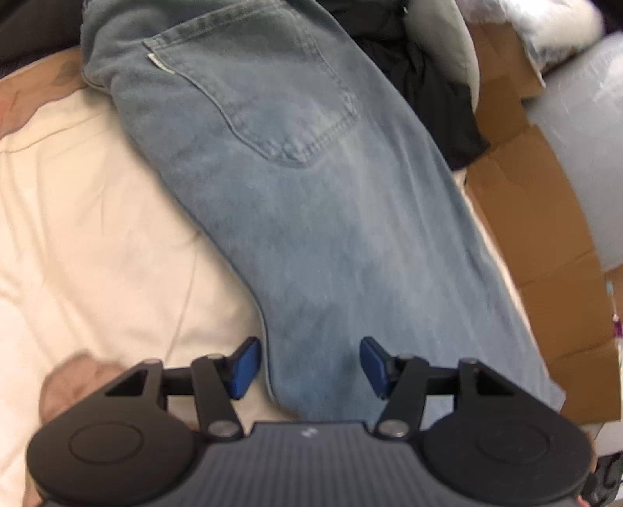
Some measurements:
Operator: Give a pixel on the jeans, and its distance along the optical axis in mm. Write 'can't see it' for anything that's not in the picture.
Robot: (312, 218), 182 millimeters
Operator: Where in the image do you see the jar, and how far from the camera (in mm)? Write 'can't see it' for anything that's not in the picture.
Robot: can't see it
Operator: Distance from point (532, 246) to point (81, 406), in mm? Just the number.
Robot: 632
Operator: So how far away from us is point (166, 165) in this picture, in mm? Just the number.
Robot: 141
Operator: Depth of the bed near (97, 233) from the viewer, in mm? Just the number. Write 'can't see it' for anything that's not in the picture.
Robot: 122
